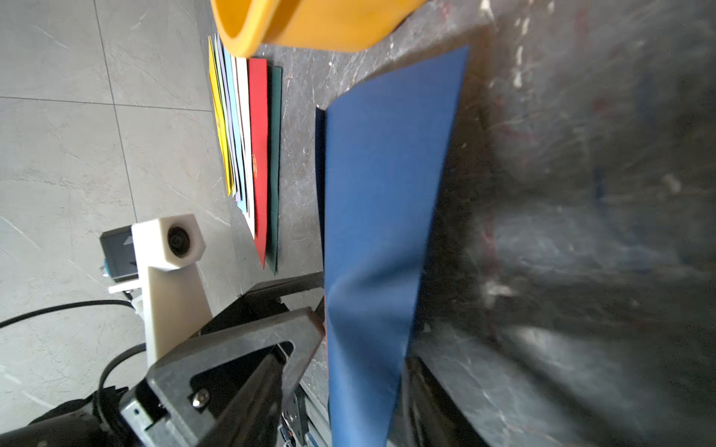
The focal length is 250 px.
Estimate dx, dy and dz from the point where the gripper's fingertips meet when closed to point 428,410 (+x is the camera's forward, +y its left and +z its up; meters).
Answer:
(-0.029, -0.022, 0.005)

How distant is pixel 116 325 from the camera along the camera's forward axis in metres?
0.527

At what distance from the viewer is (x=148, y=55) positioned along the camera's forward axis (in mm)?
557

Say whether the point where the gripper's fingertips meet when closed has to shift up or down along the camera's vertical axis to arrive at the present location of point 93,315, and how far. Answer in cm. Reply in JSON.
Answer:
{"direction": "down", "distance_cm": 12.3}

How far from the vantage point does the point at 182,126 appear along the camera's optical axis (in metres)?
0.591

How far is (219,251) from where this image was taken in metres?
0.633

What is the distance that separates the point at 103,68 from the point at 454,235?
750mm

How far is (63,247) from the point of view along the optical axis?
1.592 ft

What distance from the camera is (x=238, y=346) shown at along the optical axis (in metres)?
0.119

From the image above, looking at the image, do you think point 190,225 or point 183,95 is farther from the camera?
point 183,95

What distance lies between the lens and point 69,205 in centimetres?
48.9

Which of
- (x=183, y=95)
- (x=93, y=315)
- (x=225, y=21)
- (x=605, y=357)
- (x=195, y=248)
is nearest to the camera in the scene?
(x=605, y=357)

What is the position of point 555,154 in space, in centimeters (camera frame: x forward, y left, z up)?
(7.1, -6.0, 1.8)

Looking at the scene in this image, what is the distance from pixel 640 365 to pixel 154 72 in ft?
2.596

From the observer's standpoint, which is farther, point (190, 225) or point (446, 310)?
point (190, 225)

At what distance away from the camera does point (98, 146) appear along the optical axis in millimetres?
513

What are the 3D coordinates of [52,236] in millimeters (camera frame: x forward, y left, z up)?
(478, 558, -23)

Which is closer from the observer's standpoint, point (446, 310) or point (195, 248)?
point (446, 310)

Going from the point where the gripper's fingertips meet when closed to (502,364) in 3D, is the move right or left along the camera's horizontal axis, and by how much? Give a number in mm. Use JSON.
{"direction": "right", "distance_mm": 58}

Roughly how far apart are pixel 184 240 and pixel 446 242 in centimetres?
14.8

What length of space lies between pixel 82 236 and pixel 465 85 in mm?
704

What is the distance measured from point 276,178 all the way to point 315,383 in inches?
8.03

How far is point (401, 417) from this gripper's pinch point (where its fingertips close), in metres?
0.078

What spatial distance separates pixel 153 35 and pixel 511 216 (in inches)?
30.89

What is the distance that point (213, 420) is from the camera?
114 millimetres

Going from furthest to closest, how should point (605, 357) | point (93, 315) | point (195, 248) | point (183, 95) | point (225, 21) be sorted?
point (183, 95) > point (93, 315) > point (195, 248) > point (225, 21) > point (605, 357)

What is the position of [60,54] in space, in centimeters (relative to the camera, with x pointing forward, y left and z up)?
(48.5, 55.2, 30.7)
